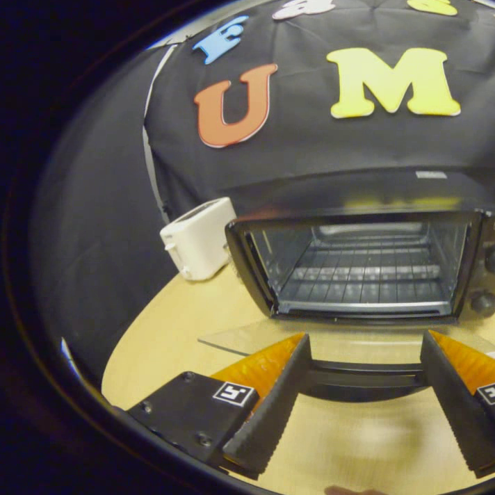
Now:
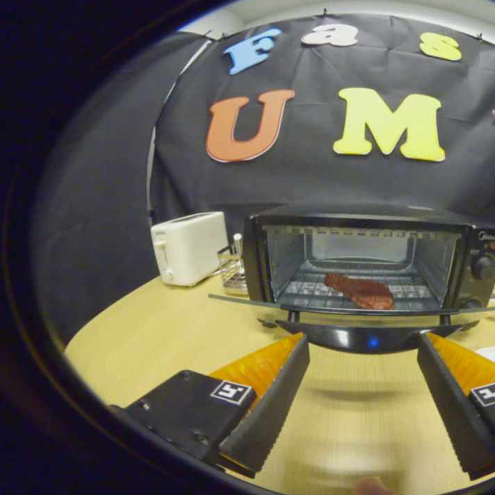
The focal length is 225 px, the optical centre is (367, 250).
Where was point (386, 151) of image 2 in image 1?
[392, 109]
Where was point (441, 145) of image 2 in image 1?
[454, 98]
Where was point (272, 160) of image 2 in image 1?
[269, 136]
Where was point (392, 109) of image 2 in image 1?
[391, 65]
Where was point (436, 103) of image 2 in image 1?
[441, 56]
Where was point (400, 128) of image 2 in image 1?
[403, 84]
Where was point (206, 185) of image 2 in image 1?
[208, 172]
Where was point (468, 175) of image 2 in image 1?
[489, 129]
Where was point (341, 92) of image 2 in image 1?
[329, 56]
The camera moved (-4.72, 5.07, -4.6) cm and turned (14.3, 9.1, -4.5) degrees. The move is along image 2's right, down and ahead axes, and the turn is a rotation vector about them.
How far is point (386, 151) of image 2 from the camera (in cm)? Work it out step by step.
In image 1: (392, 109)
Lens distortion: too large to triangulate
Estimated depth: about 61.1 cm
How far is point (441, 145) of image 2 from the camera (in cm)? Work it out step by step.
In image 1: (454, 98)
Lens distortion: too large to triangulate
Estimated depth: about 61.9 cm
